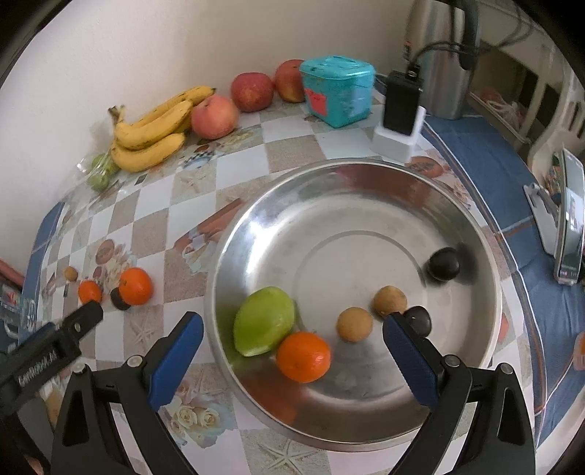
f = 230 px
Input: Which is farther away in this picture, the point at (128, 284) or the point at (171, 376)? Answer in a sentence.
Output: The point at (128, 284) lies farther out.
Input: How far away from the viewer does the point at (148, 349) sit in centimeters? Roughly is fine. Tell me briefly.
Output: Looks like 18 centimeters.
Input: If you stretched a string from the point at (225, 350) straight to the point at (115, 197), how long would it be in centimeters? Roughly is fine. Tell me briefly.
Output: Just about 34 centimeters.
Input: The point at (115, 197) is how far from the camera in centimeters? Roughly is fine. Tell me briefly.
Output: About 29 centimeters from the camera.
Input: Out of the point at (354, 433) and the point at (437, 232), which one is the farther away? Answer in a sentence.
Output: The point at (437, 232) is more distant.
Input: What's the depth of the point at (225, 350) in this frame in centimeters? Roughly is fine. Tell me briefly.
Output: About 14 centimeters from the camera.
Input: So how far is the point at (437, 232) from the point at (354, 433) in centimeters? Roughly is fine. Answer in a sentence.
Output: It's about 18 centimeters.
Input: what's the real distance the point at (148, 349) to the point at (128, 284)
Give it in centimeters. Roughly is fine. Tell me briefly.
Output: About 7 centimeters apart.
